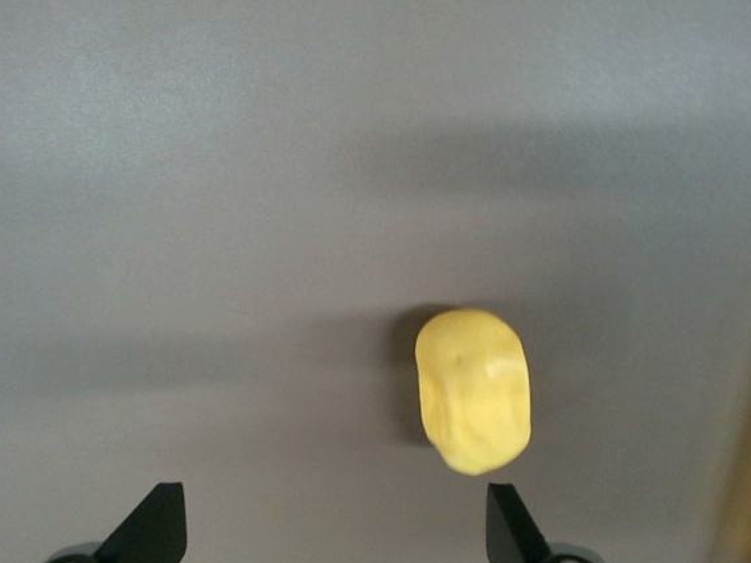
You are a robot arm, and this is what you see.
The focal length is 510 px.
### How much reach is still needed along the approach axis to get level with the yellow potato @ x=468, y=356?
About 0.074 meters along the axis.

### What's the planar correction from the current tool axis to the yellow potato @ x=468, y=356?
Move the gripper 0.056 meters to the right and 0.041 meters up.

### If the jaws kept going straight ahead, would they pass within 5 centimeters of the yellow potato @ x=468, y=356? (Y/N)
N

